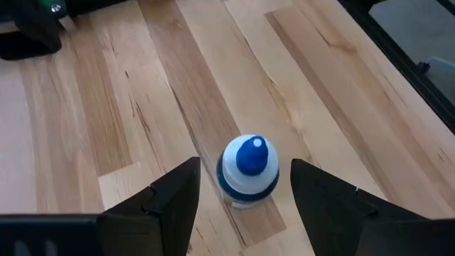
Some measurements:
Q1. How far should the hand move laterally to line up with the blue-capped bottle at pixel (x=248, y=173), in centimetres? Leave out the unit. Positive means left.
A1. +0.2

Q2. What distance is the blue-capped bottle at pixel (x=248, y=173) from the camera at, in centimetres? Leave out the unit.
A2. 10.0

